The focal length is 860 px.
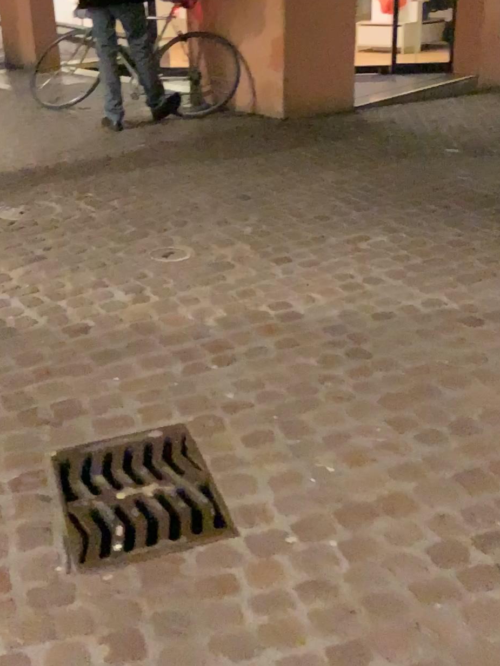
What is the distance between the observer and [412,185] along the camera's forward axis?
4.60m

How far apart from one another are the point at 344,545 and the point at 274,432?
52 centimetres

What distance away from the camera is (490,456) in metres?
2.29

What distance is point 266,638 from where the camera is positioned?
1.72 m

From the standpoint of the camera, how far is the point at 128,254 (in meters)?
3.71

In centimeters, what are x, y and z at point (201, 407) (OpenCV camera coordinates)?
(-14, 22, 257)

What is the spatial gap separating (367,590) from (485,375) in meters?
1.06

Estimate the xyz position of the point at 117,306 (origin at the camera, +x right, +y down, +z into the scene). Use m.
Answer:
(-0.49, -0.10, 3.21)

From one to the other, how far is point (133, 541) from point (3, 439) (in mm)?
596

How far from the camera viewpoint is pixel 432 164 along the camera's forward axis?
16.2ft

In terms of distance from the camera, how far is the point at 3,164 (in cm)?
499

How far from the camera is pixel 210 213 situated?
4.21m

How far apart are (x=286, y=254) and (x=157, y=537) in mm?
1883

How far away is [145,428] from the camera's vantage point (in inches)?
97.6

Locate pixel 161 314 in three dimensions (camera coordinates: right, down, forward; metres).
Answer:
(-0.32, -0.07, 3.15)

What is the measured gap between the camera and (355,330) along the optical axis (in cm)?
300
